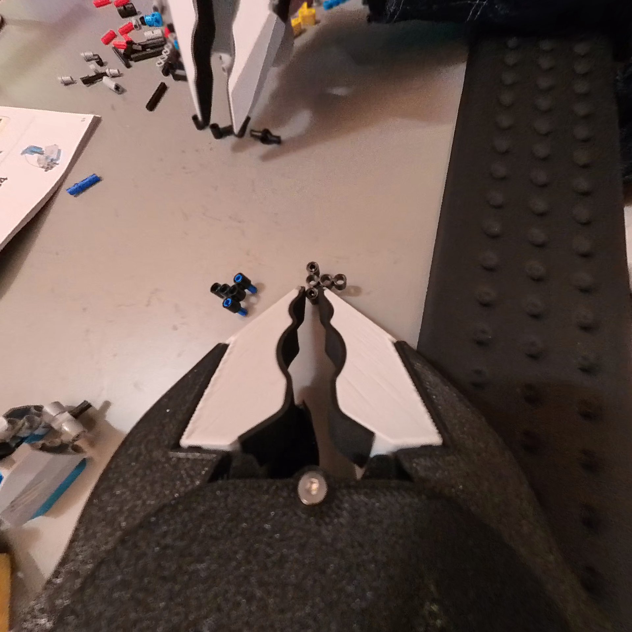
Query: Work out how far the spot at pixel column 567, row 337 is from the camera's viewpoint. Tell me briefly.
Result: Its depth is about 13.2 cm.
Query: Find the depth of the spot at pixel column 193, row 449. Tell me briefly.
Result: 6.2 cm from the camera.
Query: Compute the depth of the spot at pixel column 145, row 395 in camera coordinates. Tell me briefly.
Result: It's 15.3 cm away.
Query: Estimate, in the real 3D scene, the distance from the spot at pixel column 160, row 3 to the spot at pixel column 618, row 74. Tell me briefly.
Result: That's roughly 40.3 cm.
